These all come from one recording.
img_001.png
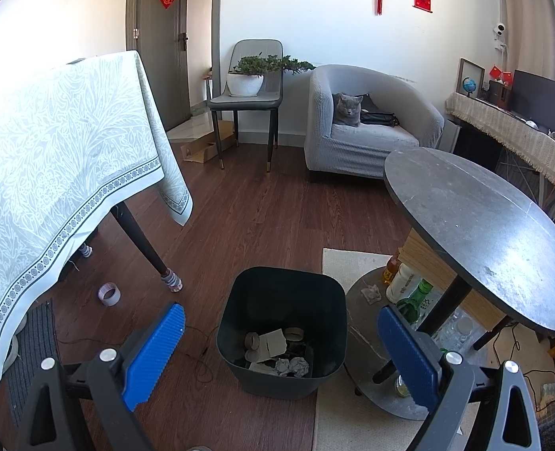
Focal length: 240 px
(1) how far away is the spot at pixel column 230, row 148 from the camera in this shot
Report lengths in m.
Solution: approximately 1.77 m
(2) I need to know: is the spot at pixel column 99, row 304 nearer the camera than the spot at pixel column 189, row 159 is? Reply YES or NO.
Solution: YES
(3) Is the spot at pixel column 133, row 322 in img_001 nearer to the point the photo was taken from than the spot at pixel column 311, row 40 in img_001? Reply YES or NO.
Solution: YES
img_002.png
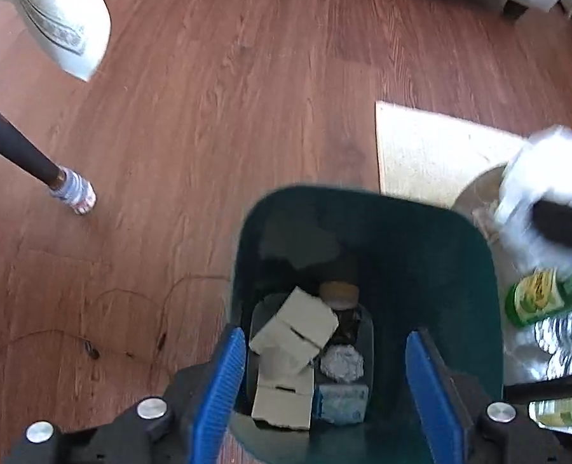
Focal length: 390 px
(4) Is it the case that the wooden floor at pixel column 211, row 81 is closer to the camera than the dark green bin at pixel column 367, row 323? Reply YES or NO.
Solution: NO
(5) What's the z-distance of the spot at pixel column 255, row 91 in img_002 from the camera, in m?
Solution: approximately 0.71 m
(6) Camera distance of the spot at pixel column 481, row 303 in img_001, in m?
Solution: approximately 0.29 m
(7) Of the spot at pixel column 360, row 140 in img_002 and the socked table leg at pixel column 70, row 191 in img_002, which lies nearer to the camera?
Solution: the socked table leg at pixel column 70, row 191 in img_002
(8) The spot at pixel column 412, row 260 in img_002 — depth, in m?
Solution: approximately 0.41 m
